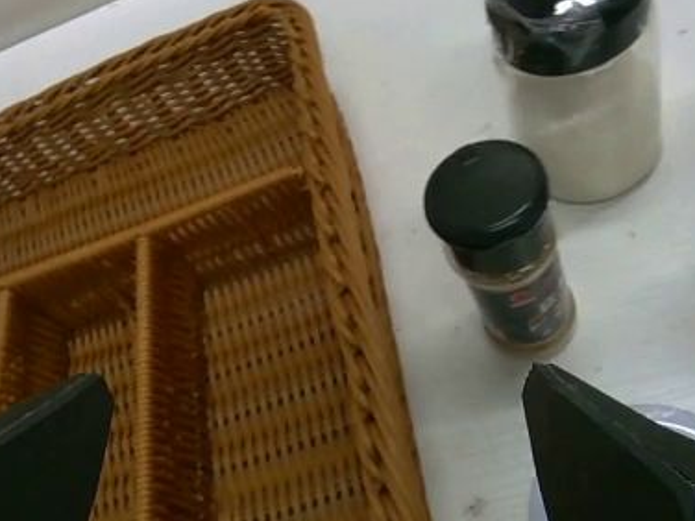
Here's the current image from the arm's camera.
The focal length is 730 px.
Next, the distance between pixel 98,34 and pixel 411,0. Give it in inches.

9.9 inches

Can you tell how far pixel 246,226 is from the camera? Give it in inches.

13.9 inches

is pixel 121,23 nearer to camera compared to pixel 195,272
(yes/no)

no

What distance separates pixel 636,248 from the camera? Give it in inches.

12.6 inches

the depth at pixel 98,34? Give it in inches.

21.8 inches

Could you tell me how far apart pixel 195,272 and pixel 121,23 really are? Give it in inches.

10.8 inches

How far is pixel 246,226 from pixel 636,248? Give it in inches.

7.0 inches

